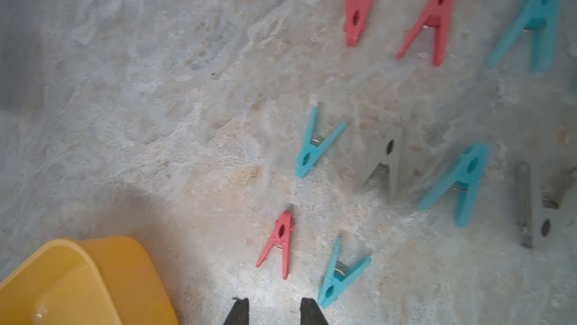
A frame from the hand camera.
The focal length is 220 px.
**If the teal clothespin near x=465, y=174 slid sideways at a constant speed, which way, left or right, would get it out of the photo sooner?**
right

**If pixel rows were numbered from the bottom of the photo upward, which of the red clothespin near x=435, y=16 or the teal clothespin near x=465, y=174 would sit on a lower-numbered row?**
the teal clothespin

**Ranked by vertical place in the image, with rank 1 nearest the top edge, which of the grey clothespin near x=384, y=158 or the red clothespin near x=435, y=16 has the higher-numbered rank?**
the grey clothespin

